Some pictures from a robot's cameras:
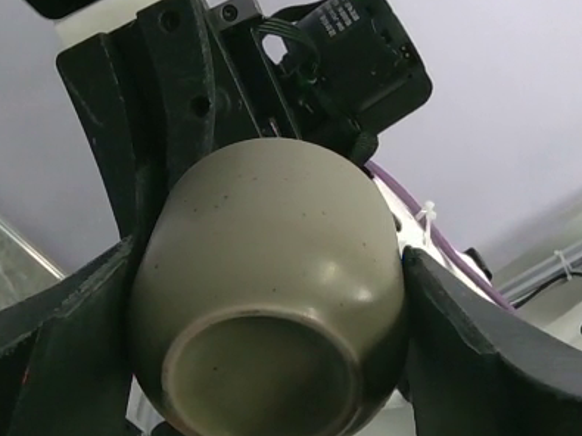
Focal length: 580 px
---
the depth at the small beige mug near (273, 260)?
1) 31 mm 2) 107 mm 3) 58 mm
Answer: 2) 107 mm
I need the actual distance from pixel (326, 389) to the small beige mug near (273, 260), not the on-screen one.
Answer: 28 mm
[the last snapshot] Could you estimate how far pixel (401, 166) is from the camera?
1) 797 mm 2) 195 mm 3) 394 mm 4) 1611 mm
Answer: 1) 797 mm
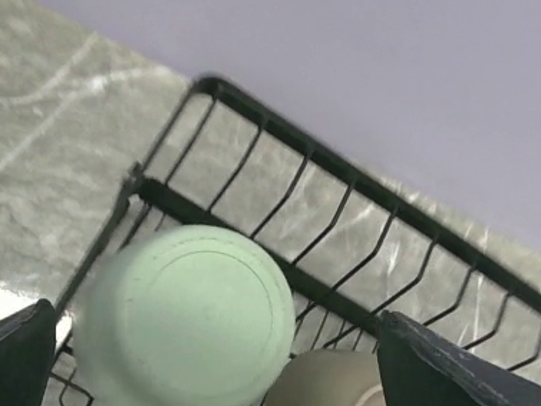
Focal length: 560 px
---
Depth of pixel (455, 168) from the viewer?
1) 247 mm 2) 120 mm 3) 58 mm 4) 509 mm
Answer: 4) 509 mm
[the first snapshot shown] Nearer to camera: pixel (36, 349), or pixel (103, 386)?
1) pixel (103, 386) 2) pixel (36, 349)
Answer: 2) pixel (36, 349)
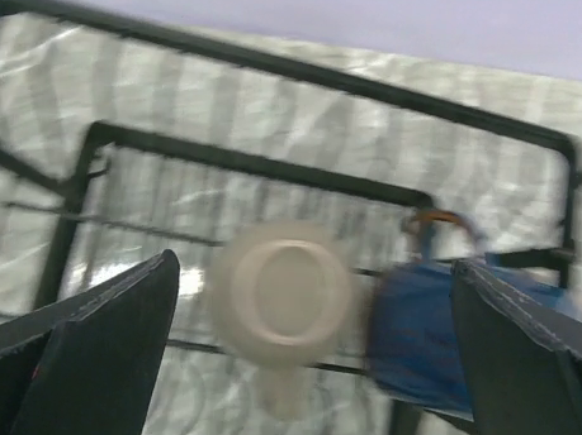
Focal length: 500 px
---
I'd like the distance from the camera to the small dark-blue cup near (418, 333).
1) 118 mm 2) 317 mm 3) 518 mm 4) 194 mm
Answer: 4) 194 mm
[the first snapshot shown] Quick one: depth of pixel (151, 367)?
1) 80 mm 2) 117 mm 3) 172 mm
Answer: 2) 117 mm
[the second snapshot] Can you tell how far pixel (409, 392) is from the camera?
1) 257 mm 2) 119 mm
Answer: 2) 119 mm
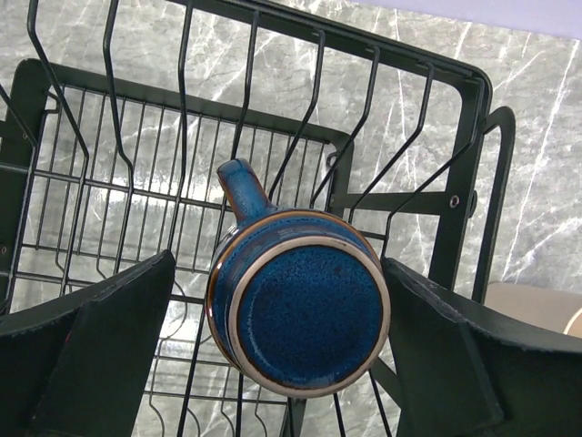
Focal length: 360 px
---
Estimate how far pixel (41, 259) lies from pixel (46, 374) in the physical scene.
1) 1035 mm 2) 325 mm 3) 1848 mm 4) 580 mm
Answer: 2) 325 mm
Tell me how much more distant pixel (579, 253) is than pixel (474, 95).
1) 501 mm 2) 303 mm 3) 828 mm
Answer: 2) 303 mm
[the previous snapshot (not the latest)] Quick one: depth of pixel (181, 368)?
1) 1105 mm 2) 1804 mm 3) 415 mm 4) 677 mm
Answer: 3) 415 mm
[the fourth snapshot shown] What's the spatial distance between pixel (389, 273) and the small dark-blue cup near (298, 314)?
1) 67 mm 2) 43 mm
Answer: 2) 43 mm
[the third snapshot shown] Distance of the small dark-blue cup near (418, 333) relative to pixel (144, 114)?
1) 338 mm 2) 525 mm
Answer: 1) 338 mm
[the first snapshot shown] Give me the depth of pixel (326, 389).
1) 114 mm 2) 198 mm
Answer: 1) 114 mm
